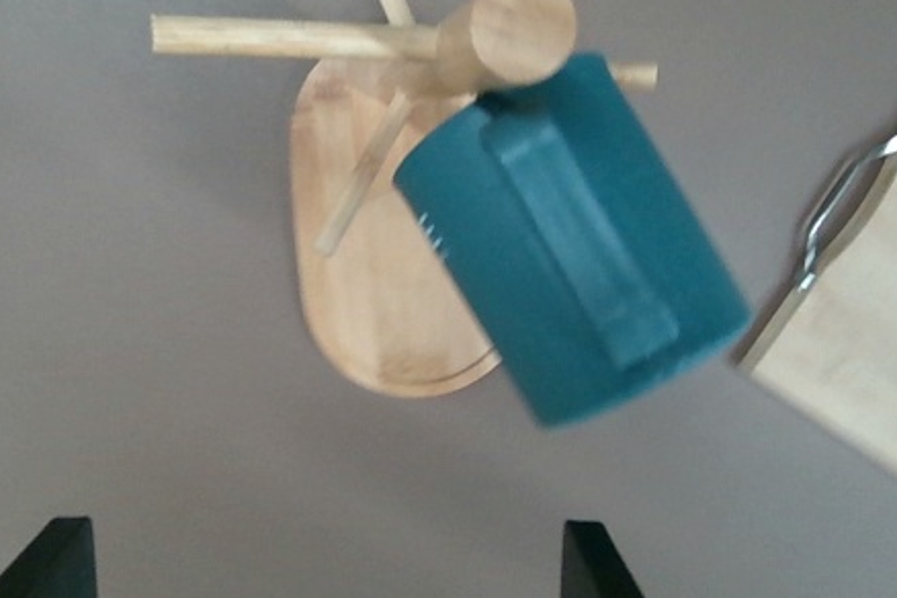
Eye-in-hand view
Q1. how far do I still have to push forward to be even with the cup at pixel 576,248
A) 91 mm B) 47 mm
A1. B

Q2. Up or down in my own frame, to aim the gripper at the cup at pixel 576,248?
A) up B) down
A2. A

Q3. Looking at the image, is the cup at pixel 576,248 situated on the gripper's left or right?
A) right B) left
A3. A

